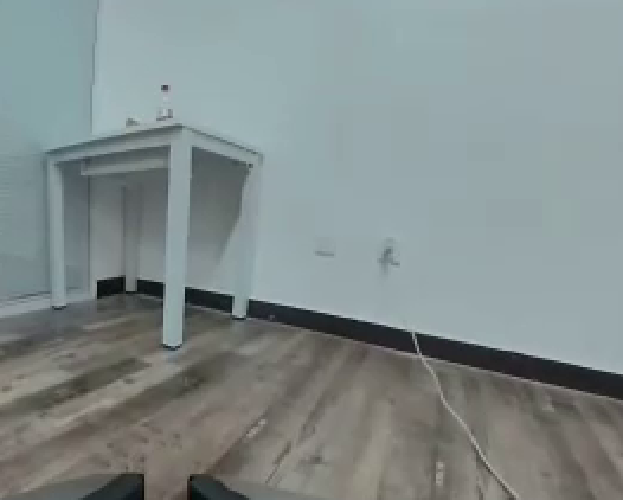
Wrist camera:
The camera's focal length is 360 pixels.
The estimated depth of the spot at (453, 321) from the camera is 5 feet.
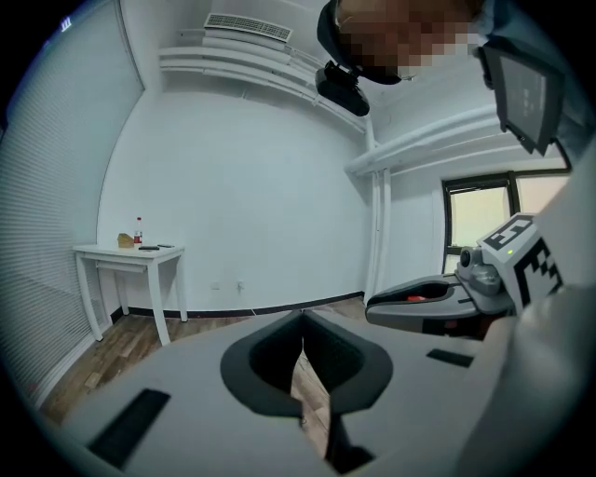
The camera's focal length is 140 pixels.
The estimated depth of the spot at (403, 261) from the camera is 5 feet.
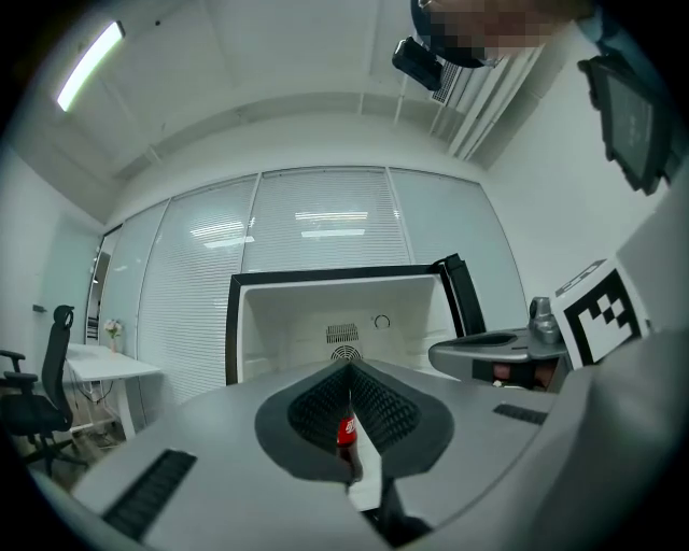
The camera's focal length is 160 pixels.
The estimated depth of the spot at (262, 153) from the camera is 4 feet.
